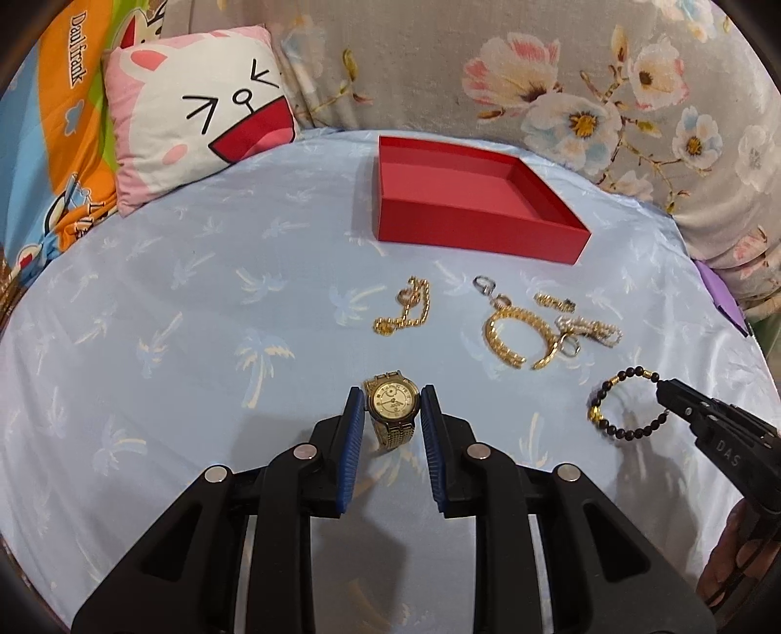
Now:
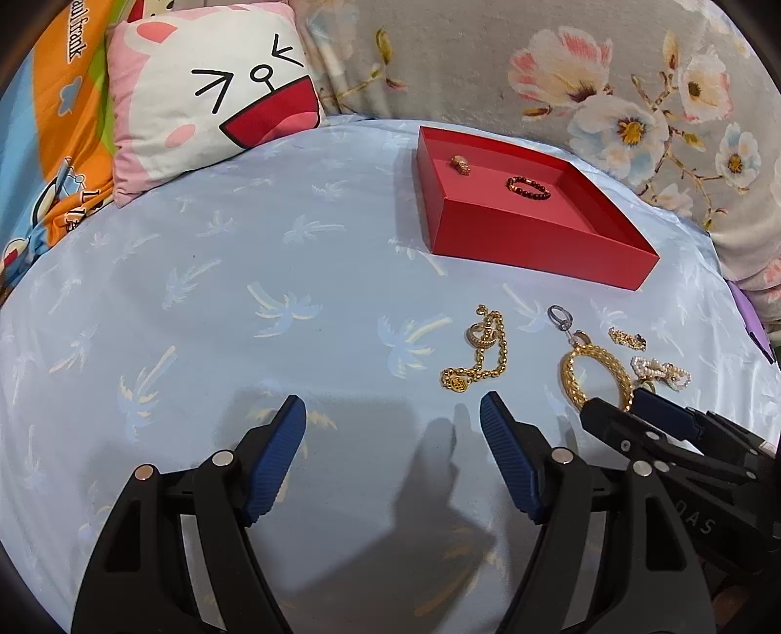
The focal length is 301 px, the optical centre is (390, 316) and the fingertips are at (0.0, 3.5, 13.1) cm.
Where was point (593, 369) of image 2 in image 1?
[512, 324]
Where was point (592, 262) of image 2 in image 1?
[526, 242]
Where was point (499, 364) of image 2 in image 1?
[421, 316]
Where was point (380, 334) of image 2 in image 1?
[331, 298]
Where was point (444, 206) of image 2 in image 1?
[382, 203]
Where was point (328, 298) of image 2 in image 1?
[294, 275]
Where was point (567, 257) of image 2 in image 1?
[501, 239]
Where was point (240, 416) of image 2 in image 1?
[228, 354]
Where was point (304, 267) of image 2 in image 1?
[277, 255]
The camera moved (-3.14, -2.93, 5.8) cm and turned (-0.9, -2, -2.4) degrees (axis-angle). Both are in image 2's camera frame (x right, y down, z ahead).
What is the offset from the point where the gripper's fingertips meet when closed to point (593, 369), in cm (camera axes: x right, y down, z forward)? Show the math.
In image 1: (512, 324)
Lens distortion: too large to triangulate
Depth by eye ≈ 16.9 cm
Right of the camera ≈ 13.8 cm
Down from the camera ≈ 3.6 cm
Offset = (right, down, depth) − fingertips = (13.8, 3.6, 16.9) − (0.0, 3.5, 13.1) = (13.8, 0.1, 3.8) cm
Between the fingers? no
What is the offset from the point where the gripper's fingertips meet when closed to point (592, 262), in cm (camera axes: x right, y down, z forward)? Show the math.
In image 1: (526, 242)
Lens distortion: too large to triangulate
Depth by eye ≈ 22.2 cm
Right of the camera ≈ 18.0 cm
Down from the camera ≈ -4.8 cm
Offset = (right, down, depth) − fingertips = (18.0, -4.8, 22.2) − (0.0, 3.5, 13.1) = (18.0, -8.3, 9.1) cm
Between the fingers? no
